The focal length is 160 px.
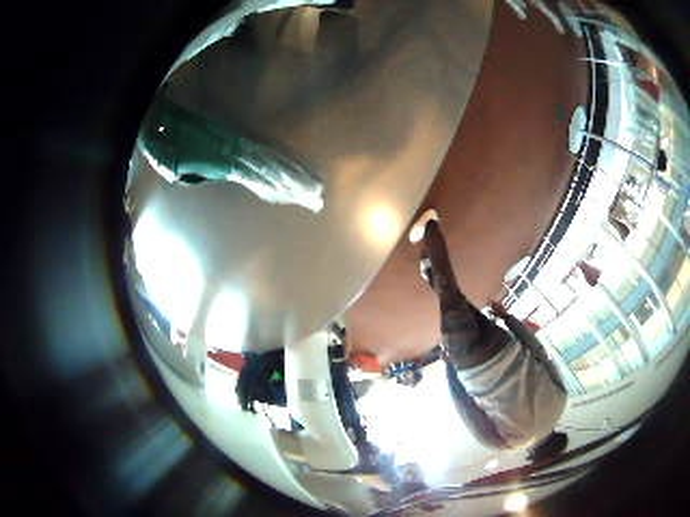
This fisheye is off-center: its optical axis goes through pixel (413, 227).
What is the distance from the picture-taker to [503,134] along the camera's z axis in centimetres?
93.1

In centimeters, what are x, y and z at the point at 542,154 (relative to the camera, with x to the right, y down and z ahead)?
(118.5, -68.1, 115.8)

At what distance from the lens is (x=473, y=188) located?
1102 mm

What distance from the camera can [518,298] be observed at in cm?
258.1

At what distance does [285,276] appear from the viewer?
0.307ft

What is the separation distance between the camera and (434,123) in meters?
0.072

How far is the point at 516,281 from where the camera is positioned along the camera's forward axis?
8.748ft

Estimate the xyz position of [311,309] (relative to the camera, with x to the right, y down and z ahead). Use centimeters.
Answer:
(-9.4, 7.5, 12.3)

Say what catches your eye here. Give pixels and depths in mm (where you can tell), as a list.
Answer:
- bouquet (227, 156)
- table (367, 130): 64 mm

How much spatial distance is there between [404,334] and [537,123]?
3.057m

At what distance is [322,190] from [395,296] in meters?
1.651

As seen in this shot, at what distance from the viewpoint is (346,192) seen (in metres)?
0.078

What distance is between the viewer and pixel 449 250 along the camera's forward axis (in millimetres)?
1402

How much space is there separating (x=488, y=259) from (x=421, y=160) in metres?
1.948

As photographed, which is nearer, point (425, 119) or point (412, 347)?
point (425, 119)

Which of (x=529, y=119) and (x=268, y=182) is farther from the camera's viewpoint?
(x=529, y=119)

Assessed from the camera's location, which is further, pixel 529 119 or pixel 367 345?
pixel 367 345

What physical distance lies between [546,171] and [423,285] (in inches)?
68.88
